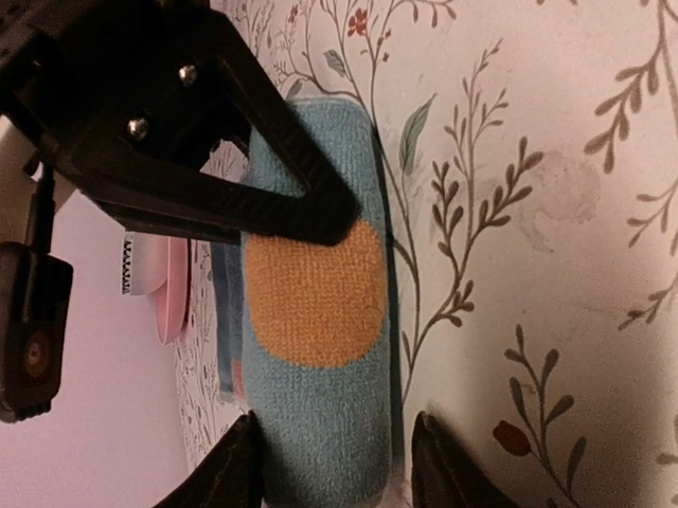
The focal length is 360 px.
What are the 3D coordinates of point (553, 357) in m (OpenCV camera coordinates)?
(0.048, 0.024, 0.068)

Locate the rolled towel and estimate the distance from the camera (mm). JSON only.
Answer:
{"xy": [318, 423], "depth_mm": 90}

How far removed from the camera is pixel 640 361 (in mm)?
51

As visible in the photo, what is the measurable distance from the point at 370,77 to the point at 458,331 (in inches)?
3.87

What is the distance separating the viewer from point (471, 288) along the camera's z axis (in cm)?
8.9

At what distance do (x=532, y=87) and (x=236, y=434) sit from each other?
0.368 ft

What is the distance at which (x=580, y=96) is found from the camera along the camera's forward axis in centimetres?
6.4

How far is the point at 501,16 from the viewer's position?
0.079 metres

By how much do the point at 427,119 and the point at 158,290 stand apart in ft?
1.661

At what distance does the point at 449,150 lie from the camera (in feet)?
0.318

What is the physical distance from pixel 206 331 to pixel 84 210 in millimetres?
387

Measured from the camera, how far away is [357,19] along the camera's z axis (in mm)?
138

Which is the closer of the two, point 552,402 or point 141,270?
point 552,402

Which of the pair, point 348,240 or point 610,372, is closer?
point 610,372

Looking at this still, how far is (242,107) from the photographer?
105 millimetres

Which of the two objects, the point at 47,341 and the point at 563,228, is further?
the point at 47,341

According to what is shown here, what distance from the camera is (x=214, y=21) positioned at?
9.6 cm

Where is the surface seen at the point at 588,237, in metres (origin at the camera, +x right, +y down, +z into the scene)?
(0.053, -0.002, 0.063)
